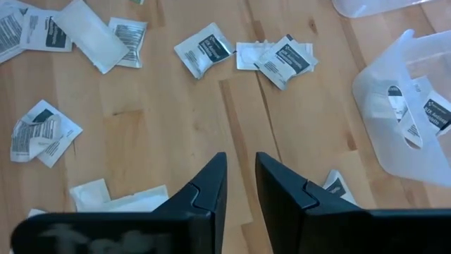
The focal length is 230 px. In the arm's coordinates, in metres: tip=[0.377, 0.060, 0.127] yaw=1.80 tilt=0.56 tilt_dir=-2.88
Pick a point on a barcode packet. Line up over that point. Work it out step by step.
Barcode packet: at (43, 37)
Where the gripper would land: (237, 169)
Gap right in the picture ≈ -0.219 m
Gap up in the picture ≈ 0.145 m
Picture right, in the arm's axes = (cos(yaw), sin(yaw)) = (cos(1.80), sin(1.80)) = (-0.227, 0.974)
Picture up, in the arm's axes = (-sin(yaw), cos(yaw)) = (-0.974, -0.227)
Move = gap right × picture right + gap up × picture up = -0.219 × (-0.227, 0.974) + 0.145 × (-0.974, -0.227) = (-0.092, -0.246) m
New position = tip + move = (0.377, 0.060) + (-0.092, -0.246) = (0.285, -0.186) m
Distance to move = √((-0.092)² + (-0.246)²) = 0.263 m
Lined up before the move (within 0.02 m)? 0.263 ≥ 0.02, so no
